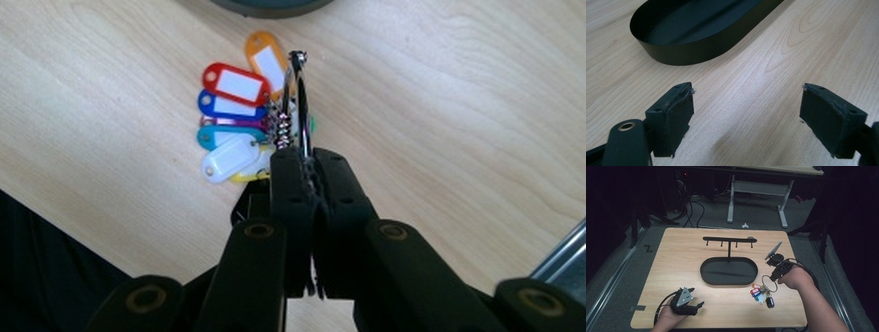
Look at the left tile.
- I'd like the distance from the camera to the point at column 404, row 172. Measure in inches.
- 9.9 in
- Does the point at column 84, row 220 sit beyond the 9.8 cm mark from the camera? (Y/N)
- Y
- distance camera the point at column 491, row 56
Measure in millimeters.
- 240 mm
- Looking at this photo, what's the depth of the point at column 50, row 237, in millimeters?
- 279 mm
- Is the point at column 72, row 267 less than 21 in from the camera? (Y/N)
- Y
